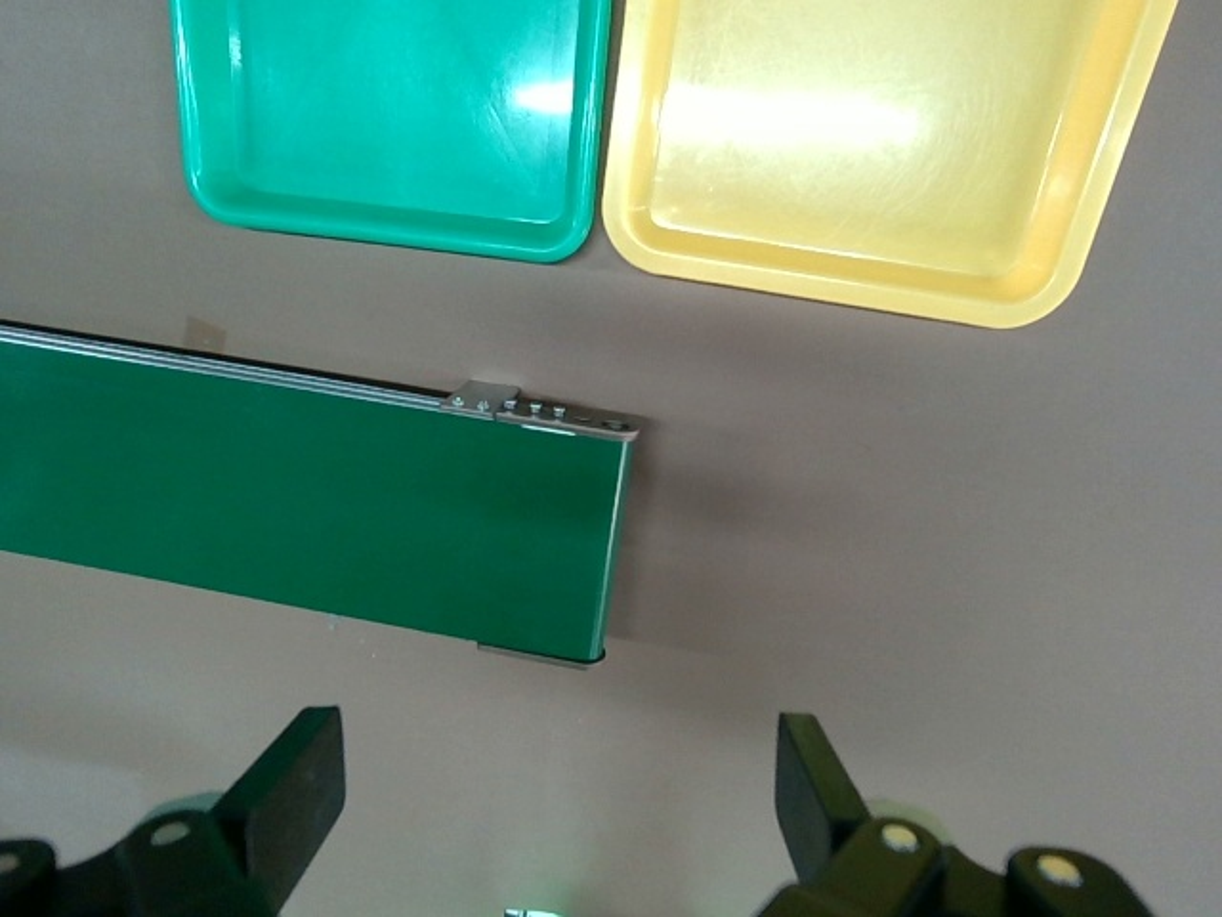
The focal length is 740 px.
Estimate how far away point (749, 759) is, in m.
0.562
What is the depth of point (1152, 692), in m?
0.501
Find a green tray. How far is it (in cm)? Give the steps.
Location: (401, 123)
Opposite edges: (182, 130), (598, 130)
Size in the image = 598 − 182 = 416 px
True size ≈ 25.2 cm
Depth = focal length × true size ÷ size in the image = 740 × 25.2 ÷ 416 = 44.8 cm
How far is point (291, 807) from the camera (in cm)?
12.6
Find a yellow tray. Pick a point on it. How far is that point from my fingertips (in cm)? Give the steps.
Where the fingertips would meet: pixel (567, 730), depth ≈ 16.4 cm
Yellow tray: pixel (909, 157), depth ≈ 41.2 cm
Forward = object depth − fingertip depth = 41.2 − 16.4 = 24.8 cm
Right of the fingertips ≈ 17.6 cm
Down from the fingertips ≈ -23.1 cm
Total distance = √(forward² + right² + down²) = √(24.8² + 17.6² + (-23.1)²) = 38.2 cm
